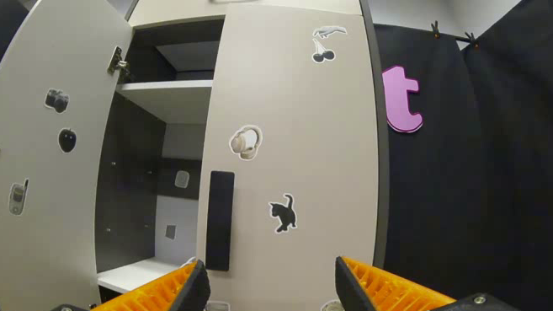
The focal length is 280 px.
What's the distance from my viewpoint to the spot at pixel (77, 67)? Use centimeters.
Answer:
approx. 33.0 centimeters
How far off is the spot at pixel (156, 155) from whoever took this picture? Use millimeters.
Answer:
approx. 662 millimeters
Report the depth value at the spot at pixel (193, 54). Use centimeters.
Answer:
approx. 61.6 centimeters
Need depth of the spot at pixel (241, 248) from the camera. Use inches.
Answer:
approx. 13.8 inches
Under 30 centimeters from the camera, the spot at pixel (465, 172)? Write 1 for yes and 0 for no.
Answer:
0
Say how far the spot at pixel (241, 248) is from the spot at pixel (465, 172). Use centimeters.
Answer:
approx. 79.7 centimeters
